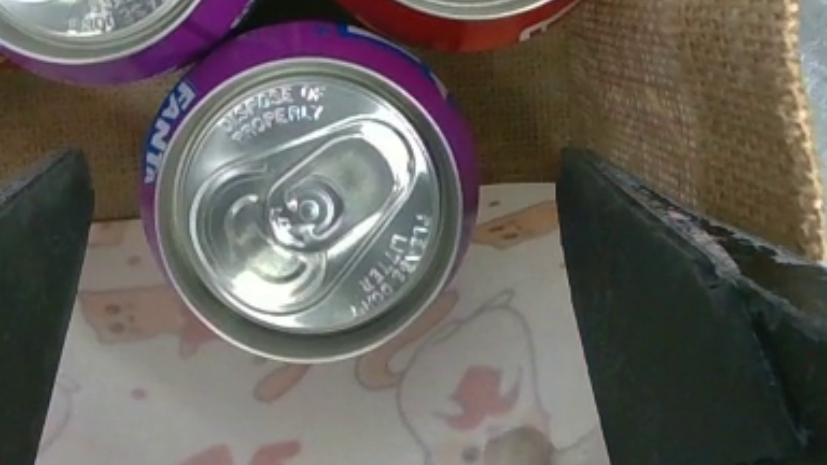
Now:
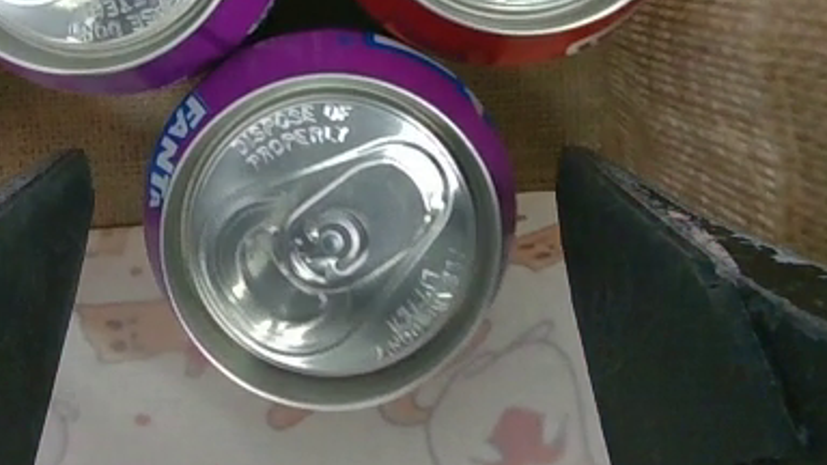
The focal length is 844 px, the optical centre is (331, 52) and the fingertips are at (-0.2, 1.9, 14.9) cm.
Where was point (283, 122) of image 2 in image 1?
[264, 102]
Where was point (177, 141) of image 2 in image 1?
[169, 121]
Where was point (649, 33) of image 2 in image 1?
[595, 19]
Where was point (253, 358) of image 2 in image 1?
[240, 318]
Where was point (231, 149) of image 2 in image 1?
[218, 127]
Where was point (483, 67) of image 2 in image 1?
[448, 55]
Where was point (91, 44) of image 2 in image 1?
[89, 36]
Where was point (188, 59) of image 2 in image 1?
[177, 49]
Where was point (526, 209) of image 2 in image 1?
[501, 197]
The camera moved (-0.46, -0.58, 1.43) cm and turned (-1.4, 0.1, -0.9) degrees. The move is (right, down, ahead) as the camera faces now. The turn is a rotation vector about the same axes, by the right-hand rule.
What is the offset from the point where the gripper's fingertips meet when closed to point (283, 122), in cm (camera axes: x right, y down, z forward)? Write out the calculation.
Match in image 1: (264, 102)
Lens distortion: small
Corrected for the turn = (264, 102) rotated by (1.4, -0.1, 0.9) degrees = (262, 80)
Disparity in y = 80 - 122 = -42 px
Pixels from centre = 80 - 52 = 28 px
Depth = (focal length * move down - pixels from centre * move ahead) / disparity = (844 * (-0.58) - 28 * 1.43) / (-42) = (-489.52 - 40.04) / (-42) = -529.56 / (-42) = 12.6 cm
Right of the camera = (x - centre x) * depth / focal length = (283 - 331) * 12.6 / 844 = -0.7 cm
Down from the camera = (y - centre y) * depth / focal length = (122 - 52) * 12.6 / 844 = 1.0 cm
From the fingertips = (right, down, depth) - fingertips = (-0.7, 1.0, 12.6) - (-0.2, 1.9, 14.9) = (-0.5, -0.9, -2.3) cm
Between the fingers? no
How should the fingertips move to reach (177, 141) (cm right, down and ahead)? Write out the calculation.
Match in image 1: (169, 121)
Lens distortion: small
Corrected for the turn = (169, 121) rotated by (1.4, -0.1, 0.9) degrees = (167, 98)
Disparity in y = 98 - 141 = -43 px
Pixels from centre = 98 - 52 = 46 px
Depth = (focal length * move down - pixels from centre * move ahead) / disparity = (844 * (-0.58) - 46 * 1.43) / (-43) = (-489.52 - 65.78) / (-43) = -555.3 / (-43) = 12.9 cm
Right of the camera = (x - centre x) * depth / focal length = (177 - 331) * 12.9 / 844 = -2.4 cm
Down from the camera = (y - centre y) * depth / focal length = (141 - 52) * 12.9 / 844 = 1.4 cm
From the fingertips = (right, down, depth) - fingertips = (-2.4, 1.4, 12.9) - (-0.2, 1.9, 14.9) = (-2.2, -0.5, -2.0) cm
Between the fingers? no
